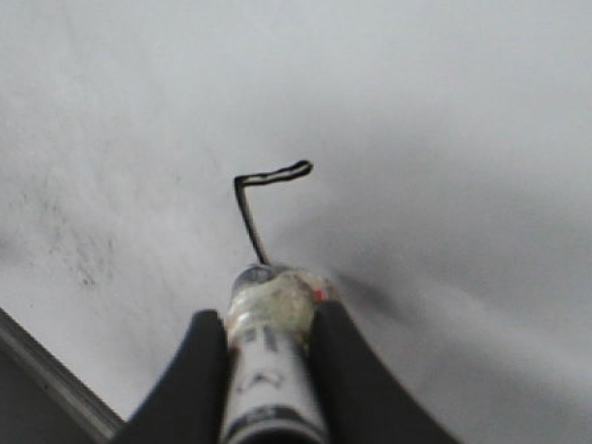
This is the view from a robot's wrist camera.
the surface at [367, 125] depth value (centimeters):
17.1
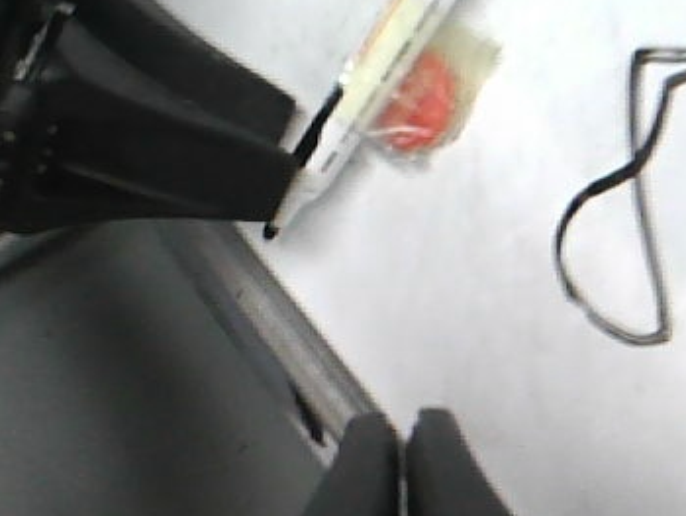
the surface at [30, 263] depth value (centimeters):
122.5
